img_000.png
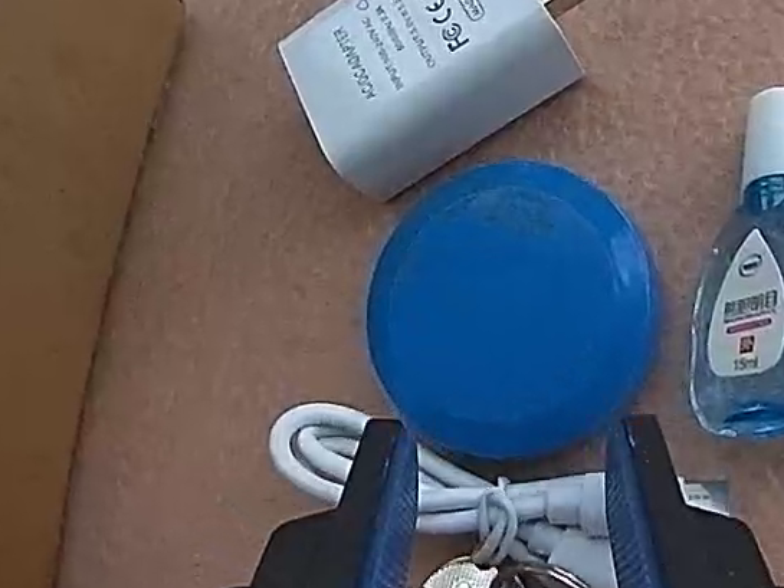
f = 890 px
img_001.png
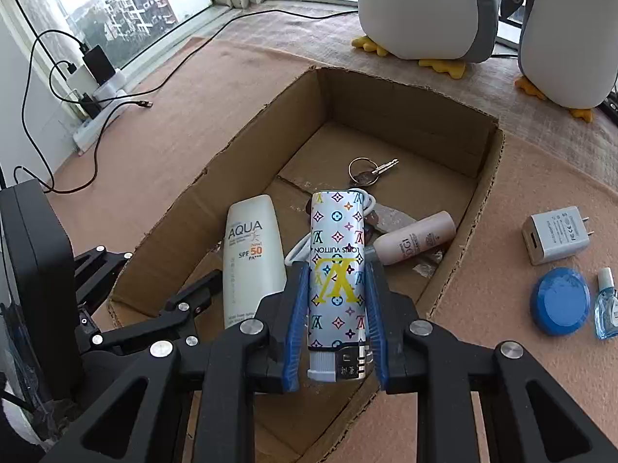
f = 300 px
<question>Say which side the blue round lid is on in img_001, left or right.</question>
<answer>right</answer>
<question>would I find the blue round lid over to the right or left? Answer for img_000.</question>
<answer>right</answer>
